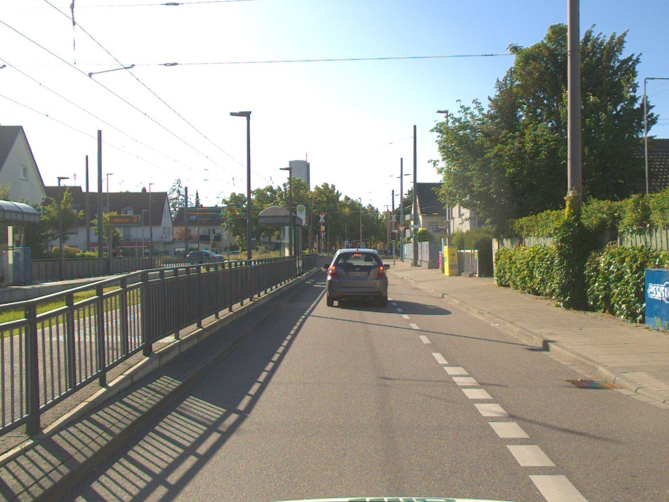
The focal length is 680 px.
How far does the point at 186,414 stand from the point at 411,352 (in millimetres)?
4516

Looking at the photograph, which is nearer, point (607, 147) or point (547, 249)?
point (547, 249)

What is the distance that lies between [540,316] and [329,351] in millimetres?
5849

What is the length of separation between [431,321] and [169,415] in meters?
8.82

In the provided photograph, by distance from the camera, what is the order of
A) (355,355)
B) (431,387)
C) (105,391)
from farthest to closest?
1. (355,355)
2. (431,387)
3. (105,391)

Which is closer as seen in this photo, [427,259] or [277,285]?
[277,285]

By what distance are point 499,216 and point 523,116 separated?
13.0 ft

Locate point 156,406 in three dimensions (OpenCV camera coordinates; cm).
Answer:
(-161, 134, 621)

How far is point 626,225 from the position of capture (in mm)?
14022

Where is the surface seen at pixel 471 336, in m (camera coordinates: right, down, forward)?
(2.43, 1.44, 11.93)

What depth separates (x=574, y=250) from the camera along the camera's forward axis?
49.9 ft

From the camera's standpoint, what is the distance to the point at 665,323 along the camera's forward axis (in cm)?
1139

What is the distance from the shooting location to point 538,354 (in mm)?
9849

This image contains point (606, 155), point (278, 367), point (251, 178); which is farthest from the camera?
point (606, 155)

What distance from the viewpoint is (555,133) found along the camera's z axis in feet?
81.9

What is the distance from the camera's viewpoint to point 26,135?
6047 centimetres

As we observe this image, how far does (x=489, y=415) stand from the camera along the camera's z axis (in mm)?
6190

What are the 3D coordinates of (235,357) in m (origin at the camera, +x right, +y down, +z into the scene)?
(-1.39, 1.42, 9.57)

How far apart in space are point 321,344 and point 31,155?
5848 centimetres

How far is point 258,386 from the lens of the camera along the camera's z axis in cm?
762

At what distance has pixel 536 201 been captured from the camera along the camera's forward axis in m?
22.7

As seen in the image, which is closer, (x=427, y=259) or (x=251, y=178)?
(x=251, y=178)

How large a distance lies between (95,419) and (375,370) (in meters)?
3.79
